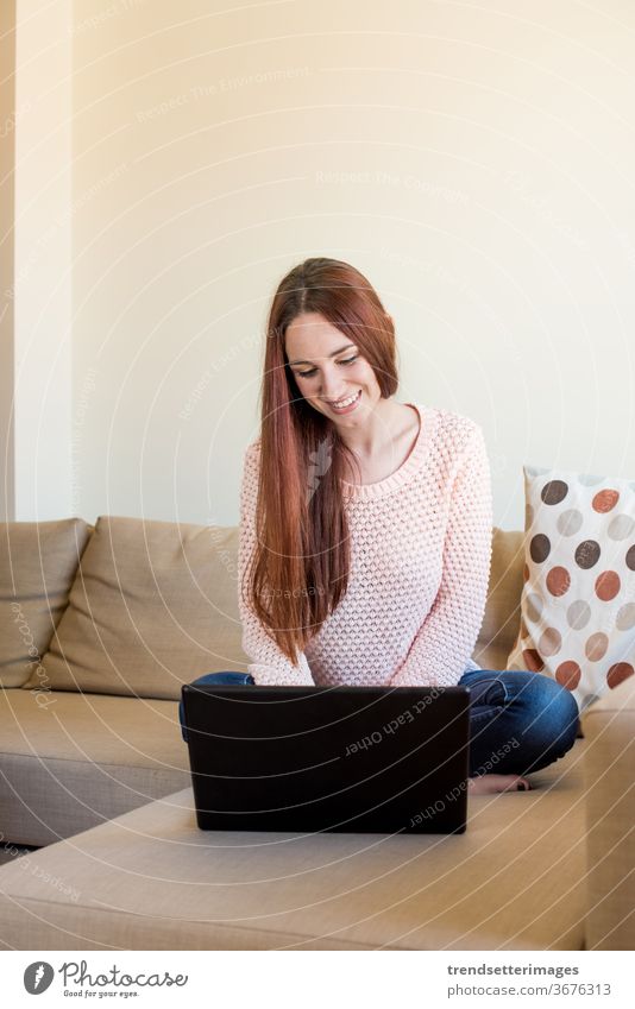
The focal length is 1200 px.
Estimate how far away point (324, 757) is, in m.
1.480
